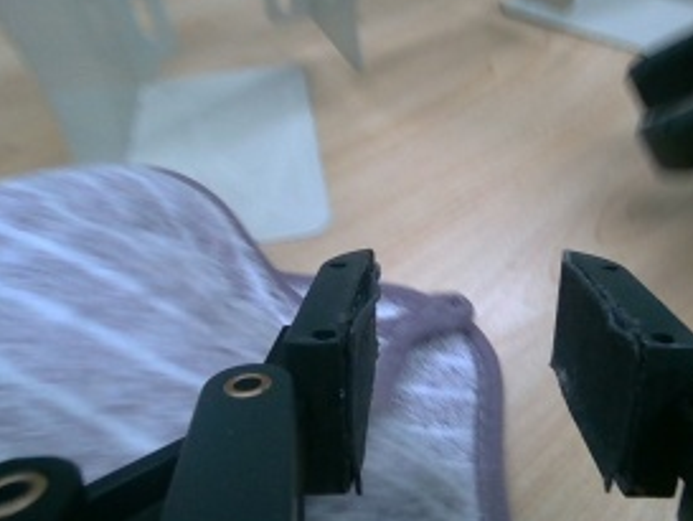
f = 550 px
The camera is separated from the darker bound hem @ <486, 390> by 16.3 cm.
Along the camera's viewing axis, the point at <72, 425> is 16.7 cm out.
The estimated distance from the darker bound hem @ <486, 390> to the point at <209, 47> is 26.9 cm.
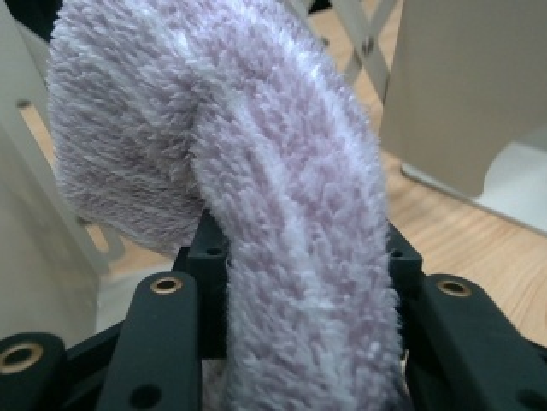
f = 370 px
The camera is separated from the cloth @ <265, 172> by 7.6 cm.
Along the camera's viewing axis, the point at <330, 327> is 6.4 cm out.
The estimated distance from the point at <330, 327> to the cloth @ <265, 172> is 3.2 cm.
